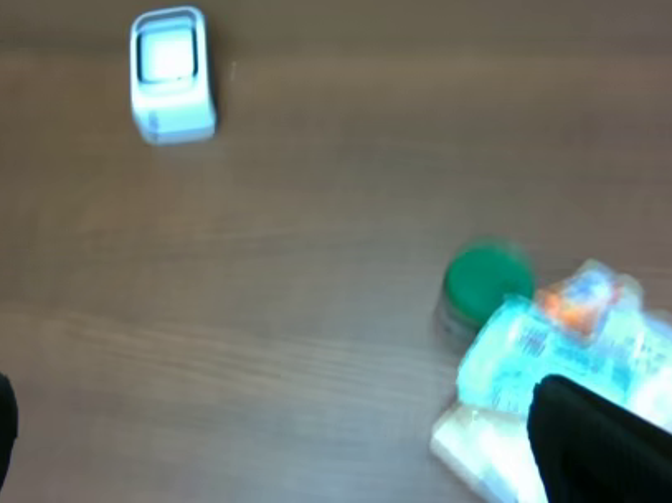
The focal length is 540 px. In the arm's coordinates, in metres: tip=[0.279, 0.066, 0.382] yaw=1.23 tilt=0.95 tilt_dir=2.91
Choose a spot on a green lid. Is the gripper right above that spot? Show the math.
Green lid: at (487, 274)
Where the gripper would land: (348, 481)
Error right in the picture ~ 0.117 m
Error up in the picture ~ 0.140 m
Picture right, in the arm's axes = (cos(yaw), sin(yaw)) = (cos(1.23), sin(1.23)) = (0.334, 0.942)
Picture up, in the arm's axes = (-sin(yaw), cos(yaw)) = (-0.942, 0.334)
Move = error right * picture right + error up * picture up = 0.117 * (0.334, 0.942) + 0.140 * (-0.942, 0.334) = (-0.093, 0.157) m
Target = tip + move = (0.279, 0.066) + (-0.093, 0.157) = (0.186, 0.223) m
Length of the move = sqrt((-0.093)**2 + 0.157**2) = 0.182 m
Lined up (within 0.02 m)? 0.182 >= 0.02, so no
